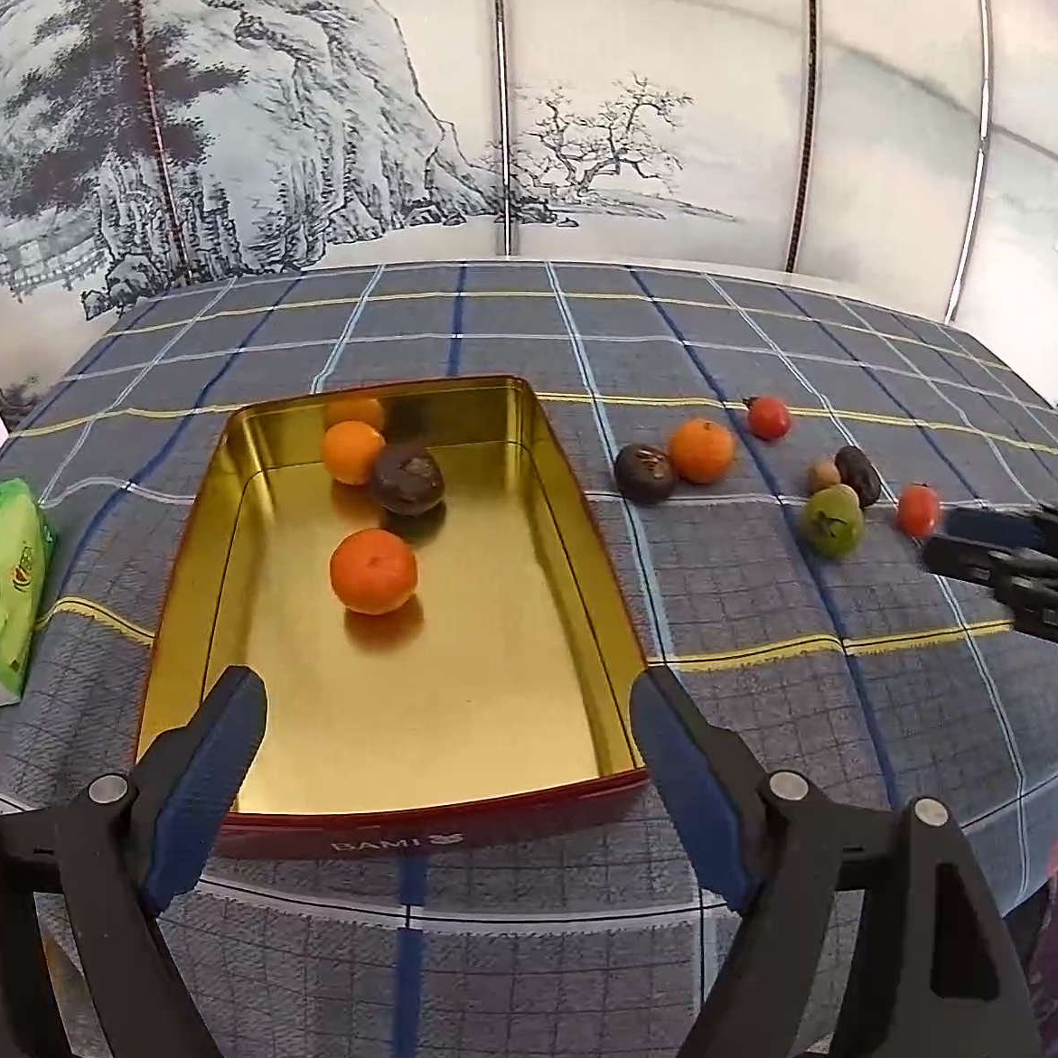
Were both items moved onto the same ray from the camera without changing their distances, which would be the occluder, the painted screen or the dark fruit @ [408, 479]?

the dark fruit

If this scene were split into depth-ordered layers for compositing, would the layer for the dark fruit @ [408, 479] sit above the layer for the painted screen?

yes

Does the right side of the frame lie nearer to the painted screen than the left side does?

no

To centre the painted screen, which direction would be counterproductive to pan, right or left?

right

